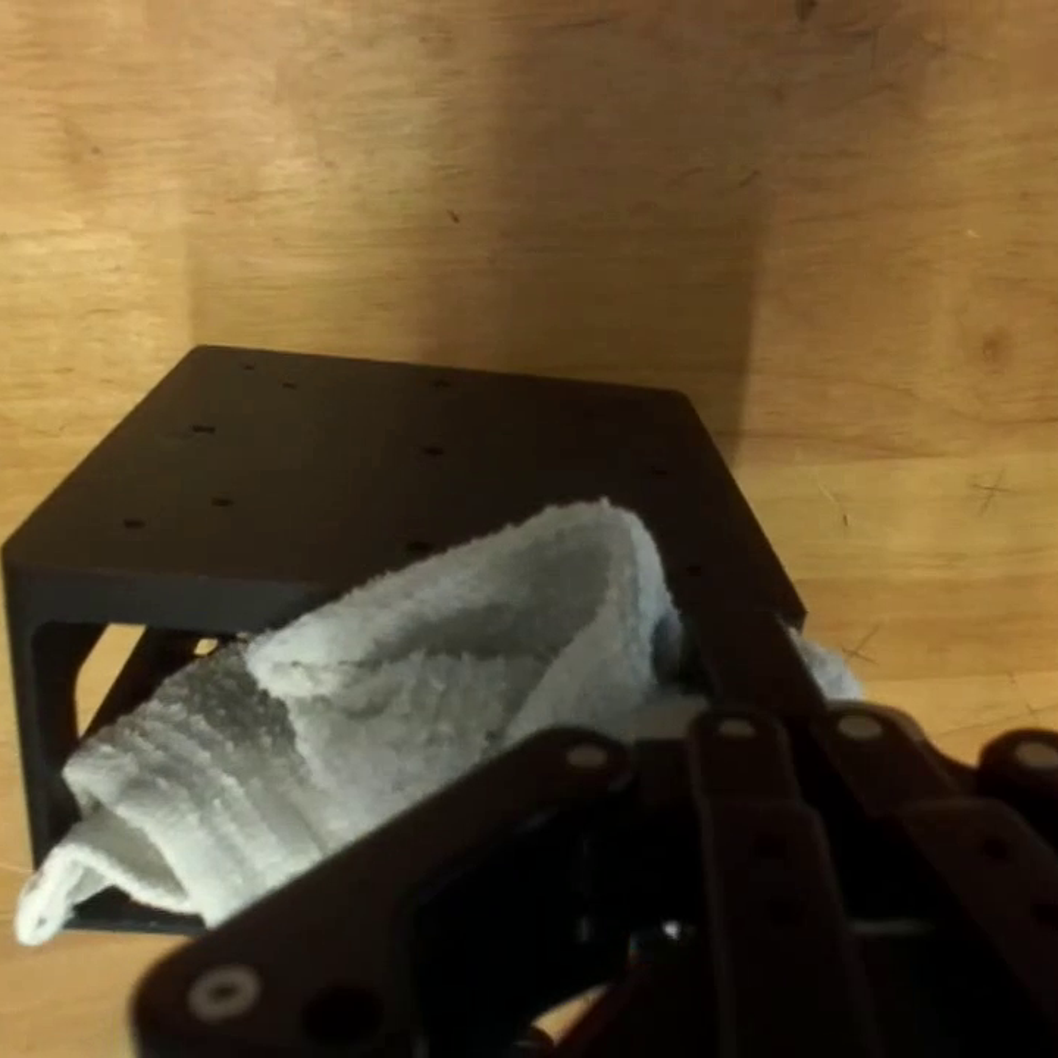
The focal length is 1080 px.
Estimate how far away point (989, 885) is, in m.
0.092
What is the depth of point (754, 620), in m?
0.164
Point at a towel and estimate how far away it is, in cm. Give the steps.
Location: (507, 641)
Endpoints: (43, 861), (666, 587)
Size in pixels = sqrt((666 - 43)^2 + (861 - 587)^2) = 681 px
Physical size ≈ 11.4 cm
Depth = focal length * physical size / size in pixels = 1080 * 11.4 / 681 = 18.1 cm
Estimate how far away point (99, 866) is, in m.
0.181
